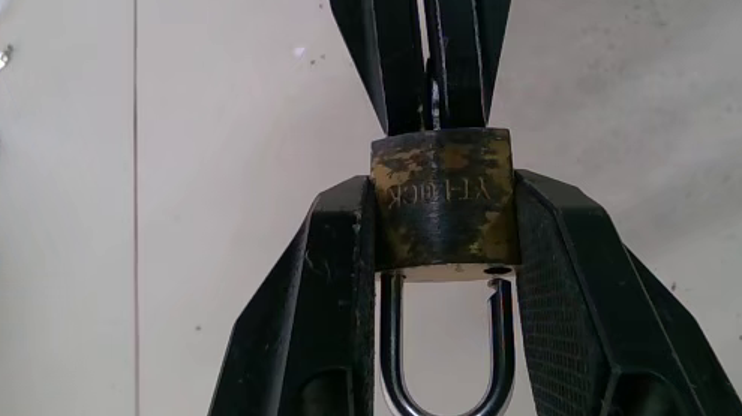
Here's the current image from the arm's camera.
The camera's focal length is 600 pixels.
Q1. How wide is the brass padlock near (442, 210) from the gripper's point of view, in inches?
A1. About 0.8 in.

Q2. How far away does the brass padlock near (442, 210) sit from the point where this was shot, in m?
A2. The brass padlock near (442, 210) sits about 0.087 m away.

